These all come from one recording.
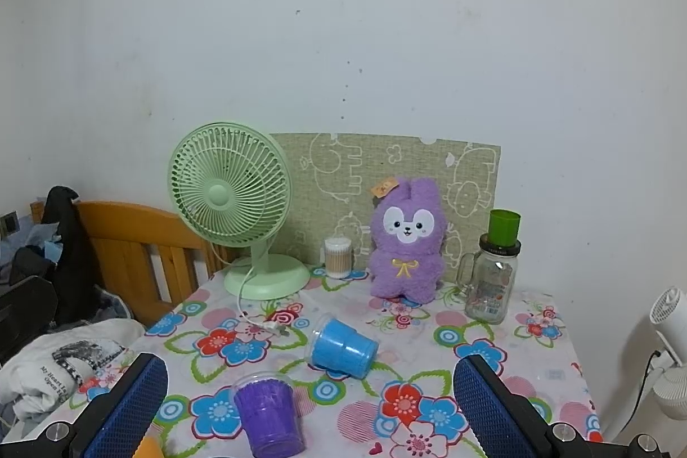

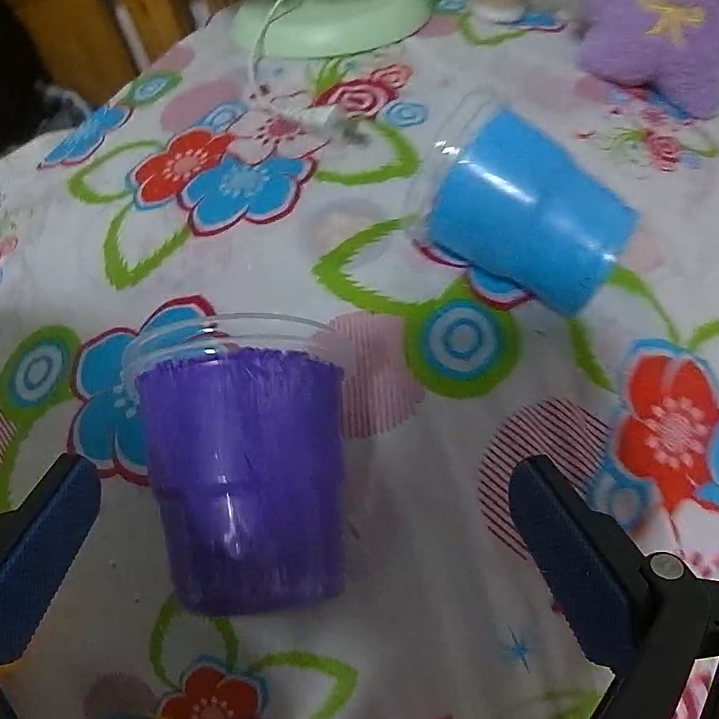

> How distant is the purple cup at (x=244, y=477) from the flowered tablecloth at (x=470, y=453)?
92 millimeters
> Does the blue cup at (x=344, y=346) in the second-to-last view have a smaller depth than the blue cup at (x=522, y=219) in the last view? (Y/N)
N
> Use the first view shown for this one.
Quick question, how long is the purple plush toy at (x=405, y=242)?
222 millimeters
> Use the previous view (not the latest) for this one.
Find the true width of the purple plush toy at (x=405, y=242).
134 millimeters
